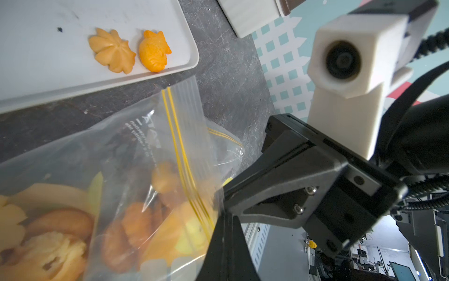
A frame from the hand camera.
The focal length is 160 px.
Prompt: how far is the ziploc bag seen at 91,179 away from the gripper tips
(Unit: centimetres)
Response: 13cm.

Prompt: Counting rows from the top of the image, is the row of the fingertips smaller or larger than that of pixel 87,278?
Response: Smaller.

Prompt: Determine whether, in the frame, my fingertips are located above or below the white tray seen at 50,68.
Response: Below.

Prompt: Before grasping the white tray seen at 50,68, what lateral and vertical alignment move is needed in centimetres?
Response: Left by 15cm, up by 8cm.

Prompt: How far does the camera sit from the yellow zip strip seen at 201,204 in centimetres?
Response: 10cm.

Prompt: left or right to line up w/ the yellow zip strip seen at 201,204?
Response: Left.

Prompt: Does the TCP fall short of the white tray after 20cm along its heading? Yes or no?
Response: No.

